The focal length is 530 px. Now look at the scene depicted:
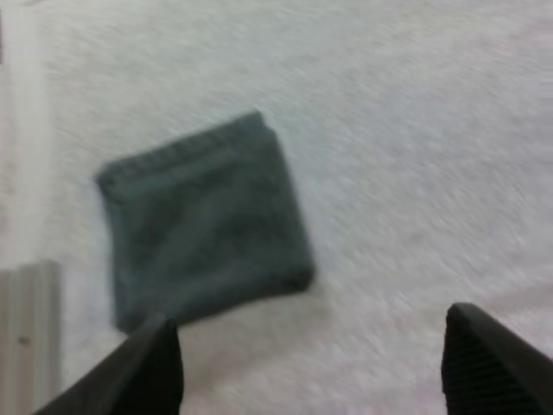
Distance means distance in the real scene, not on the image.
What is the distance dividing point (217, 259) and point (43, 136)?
21.0cm

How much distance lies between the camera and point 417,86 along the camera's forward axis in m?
0.45

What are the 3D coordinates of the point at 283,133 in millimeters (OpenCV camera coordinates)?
(-3, -70, 443)

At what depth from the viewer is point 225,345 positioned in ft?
1.24

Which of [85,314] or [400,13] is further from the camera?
[400,13]

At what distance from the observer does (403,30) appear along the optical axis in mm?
471

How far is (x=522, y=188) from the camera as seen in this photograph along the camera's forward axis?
1.318 ft

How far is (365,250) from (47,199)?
10.44 inches

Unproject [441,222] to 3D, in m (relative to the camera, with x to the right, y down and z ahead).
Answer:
(0.116, 0.004, 0.398)

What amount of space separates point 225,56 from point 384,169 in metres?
0.18

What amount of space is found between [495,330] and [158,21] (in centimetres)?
49.0

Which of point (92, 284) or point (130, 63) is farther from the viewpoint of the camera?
point (130, 63)

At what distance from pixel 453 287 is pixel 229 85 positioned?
0.26 metres

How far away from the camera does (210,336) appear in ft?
1.25

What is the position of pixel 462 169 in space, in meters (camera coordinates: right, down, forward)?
(0.137, -0.037, 0.413)

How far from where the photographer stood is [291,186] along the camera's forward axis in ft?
1.29

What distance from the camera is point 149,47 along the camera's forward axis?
494 mm

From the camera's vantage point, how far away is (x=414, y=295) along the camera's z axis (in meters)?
0.38

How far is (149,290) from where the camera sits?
1.233 ft

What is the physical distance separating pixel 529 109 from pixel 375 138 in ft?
0.41

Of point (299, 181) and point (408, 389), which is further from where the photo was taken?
point (299, 181)
